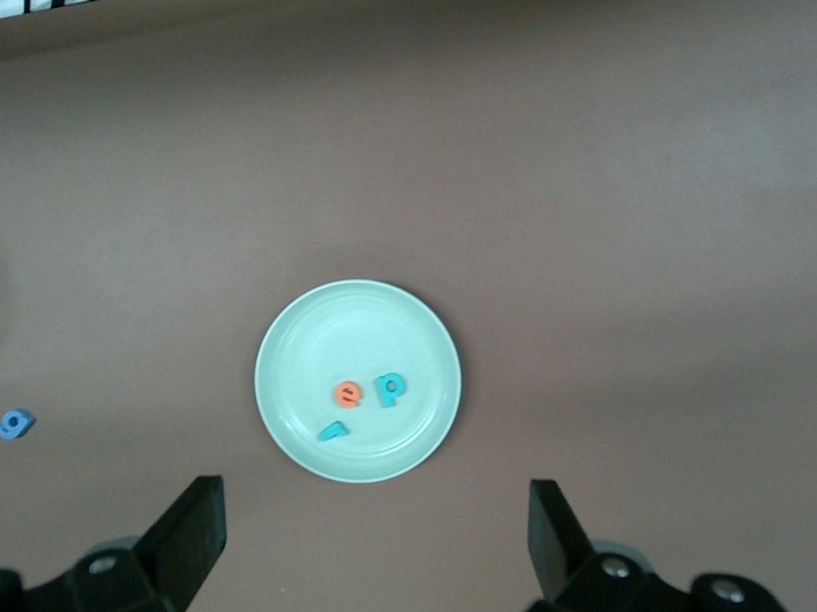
How far apart are the fingertips and the blue plate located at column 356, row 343? Use inches. Roughly is fine. Answer: approx 14 inches
